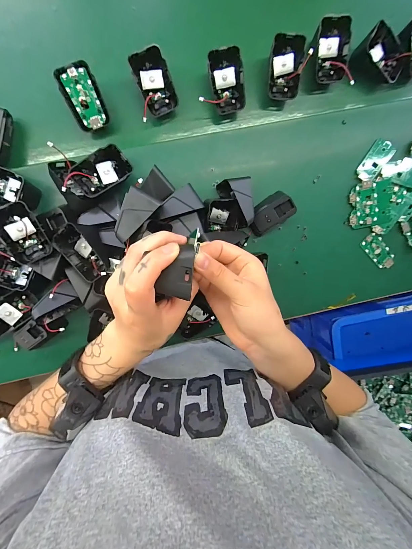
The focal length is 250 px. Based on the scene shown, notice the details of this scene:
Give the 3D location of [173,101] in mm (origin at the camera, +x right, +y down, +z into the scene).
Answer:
(-43, -231, 335)

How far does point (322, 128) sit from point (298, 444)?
402 millimetres

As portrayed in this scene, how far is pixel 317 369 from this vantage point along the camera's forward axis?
28.1 centimetres

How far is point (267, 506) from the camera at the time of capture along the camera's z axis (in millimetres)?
168

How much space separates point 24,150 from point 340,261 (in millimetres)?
495

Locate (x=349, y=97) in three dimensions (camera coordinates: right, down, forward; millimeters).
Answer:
(209, -258, 366)

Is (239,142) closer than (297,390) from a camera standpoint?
No

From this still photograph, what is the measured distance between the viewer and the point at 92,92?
0.32 meters

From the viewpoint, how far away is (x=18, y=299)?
0.35m

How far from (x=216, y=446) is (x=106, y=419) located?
104mm

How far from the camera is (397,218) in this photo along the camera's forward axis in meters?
0.39

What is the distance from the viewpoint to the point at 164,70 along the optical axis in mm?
321

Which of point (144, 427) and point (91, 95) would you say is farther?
point (91, 95)

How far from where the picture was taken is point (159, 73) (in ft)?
1.08

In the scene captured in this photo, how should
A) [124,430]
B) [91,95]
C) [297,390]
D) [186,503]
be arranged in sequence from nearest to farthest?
1. [186,503]
2. [124,430]
3. [297,390]
4. [91,95]

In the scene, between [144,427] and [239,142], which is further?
[239,142]

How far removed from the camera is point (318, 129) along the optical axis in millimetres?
371

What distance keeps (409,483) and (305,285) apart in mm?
252

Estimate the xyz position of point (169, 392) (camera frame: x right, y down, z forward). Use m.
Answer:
(-0.038, 0.123, 0.262)

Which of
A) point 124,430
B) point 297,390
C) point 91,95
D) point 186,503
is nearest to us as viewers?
point 186,503

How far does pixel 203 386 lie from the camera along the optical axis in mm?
271

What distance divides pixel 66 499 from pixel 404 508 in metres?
0.24

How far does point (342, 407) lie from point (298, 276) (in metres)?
0.19
